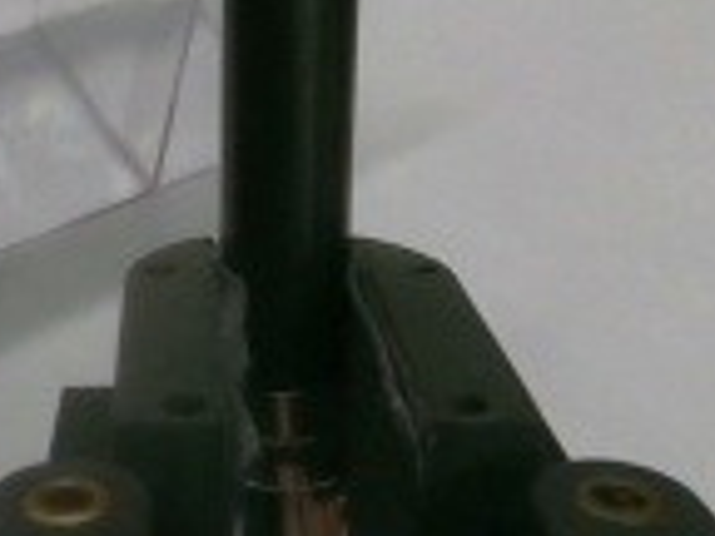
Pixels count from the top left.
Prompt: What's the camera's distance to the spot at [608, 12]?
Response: It's roughly 31.1 centimetres from the lens.

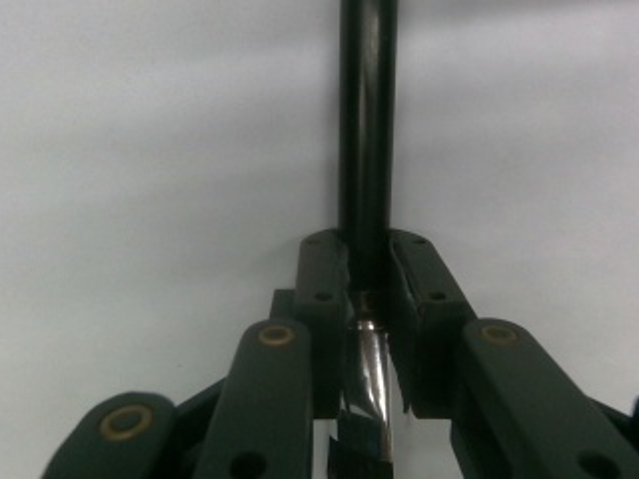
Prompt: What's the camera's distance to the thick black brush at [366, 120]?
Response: It's roughly 7.7 centimetres from the lens.

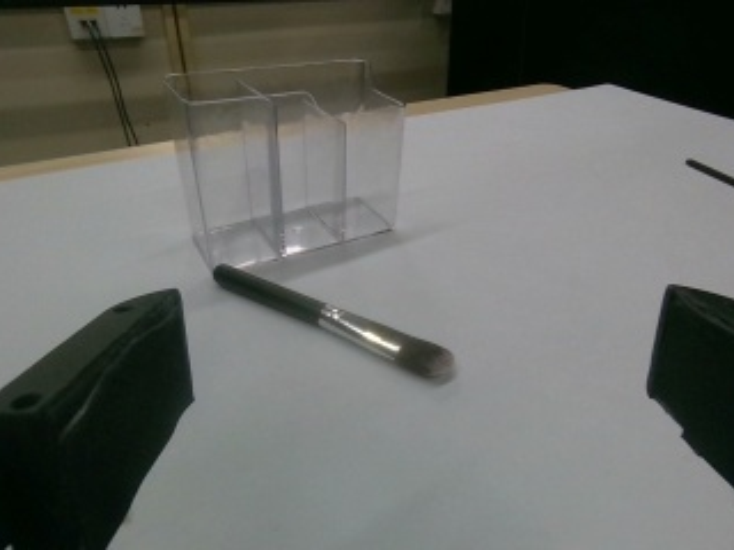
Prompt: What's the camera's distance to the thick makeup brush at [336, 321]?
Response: It's roughly 25.2 centimetres from the lens.

